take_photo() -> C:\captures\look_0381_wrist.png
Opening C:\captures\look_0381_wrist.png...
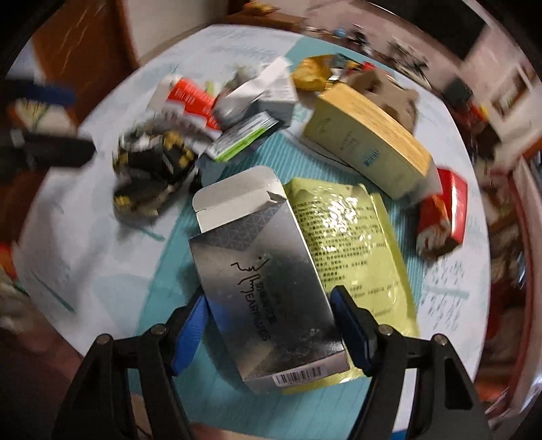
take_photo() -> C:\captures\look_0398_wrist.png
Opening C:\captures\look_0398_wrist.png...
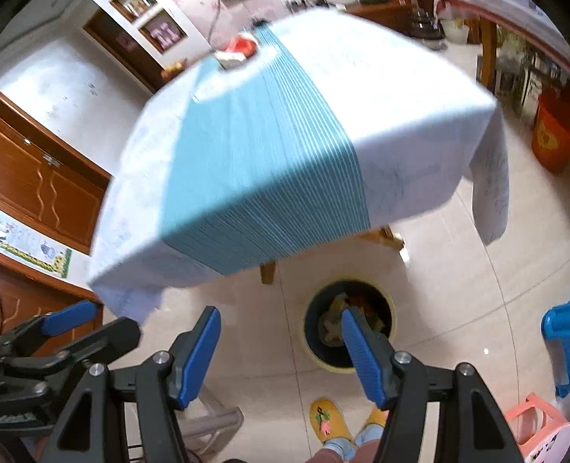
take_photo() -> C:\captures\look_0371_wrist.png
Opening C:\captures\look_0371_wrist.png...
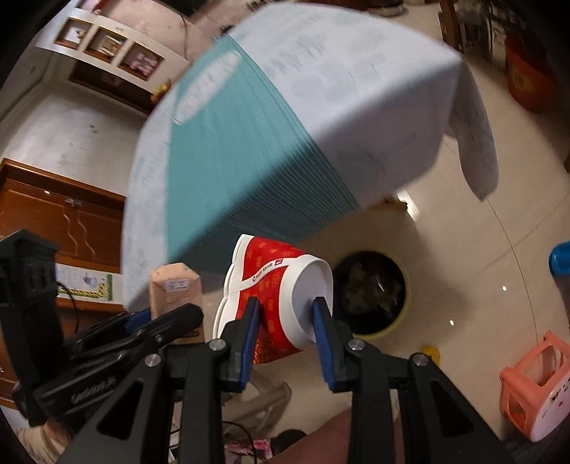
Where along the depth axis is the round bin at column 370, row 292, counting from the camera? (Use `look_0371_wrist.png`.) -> 22.6 inches
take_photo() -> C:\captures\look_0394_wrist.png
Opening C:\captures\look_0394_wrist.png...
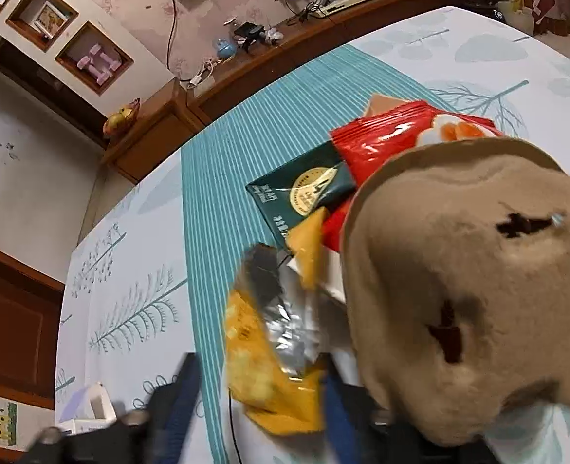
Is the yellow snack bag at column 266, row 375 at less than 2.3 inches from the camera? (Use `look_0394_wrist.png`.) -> nope
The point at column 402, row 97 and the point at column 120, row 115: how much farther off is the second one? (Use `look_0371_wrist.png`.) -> 76.2 inches
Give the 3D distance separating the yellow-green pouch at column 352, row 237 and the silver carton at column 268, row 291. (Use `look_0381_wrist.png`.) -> 2.8 inches
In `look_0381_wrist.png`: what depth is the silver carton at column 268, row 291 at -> 3.8 inches
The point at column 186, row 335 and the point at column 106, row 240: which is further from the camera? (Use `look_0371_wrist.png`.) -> the point at column 106, row 240
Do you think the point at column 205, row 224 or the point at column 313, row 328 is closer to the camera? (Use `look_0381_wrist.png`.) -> the point at column 313, row 328
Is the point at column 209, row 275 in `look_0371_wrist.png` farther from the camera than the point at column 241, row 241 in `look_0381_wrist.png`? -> yep
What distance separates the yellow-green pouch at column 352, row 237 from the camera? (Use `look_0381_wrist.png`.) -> 5.2 inches
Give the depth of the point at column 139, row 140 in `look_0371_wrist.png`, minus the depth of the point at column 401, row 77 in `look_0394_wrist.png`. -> 13.5 inches
